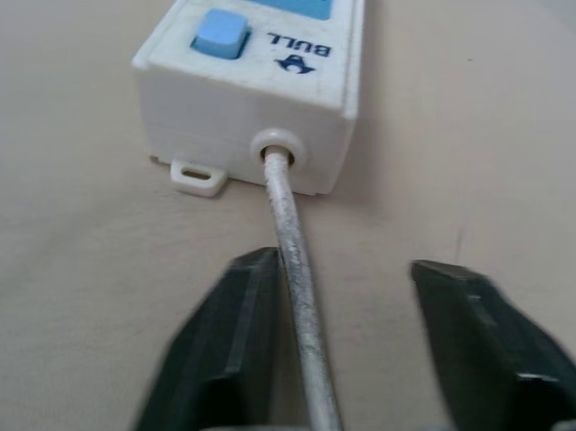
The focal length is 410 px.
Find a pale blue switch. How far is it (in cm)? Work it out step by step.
Position in the image: (221, 36)
Edge pixels: (199, 26), (243, 41)
Span in pixels = sqrt((243 - 199)**2 + (41 - 26)**2) = 46 px
Physical span ~ 1.2 cm
Distance = focal length * physical span / span in pixels = 410 * 1.2 / 46 = 10.7 cm
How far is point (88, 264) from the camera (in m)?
0.10
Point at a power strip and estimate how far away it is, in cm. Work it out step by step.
Position in the image: (248, 67)
Edge pixels: (139, 90), (357, 90)
Span in pixels = 357 - 139 = 218 px
Physical span ~ 6.0 cm
Distance = focal length * physical span / span in pixels = 410 * 6.0 / 218 = 11.3 cm
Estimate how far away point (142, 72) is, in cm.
10.4
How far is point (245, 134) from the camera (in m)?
0.11
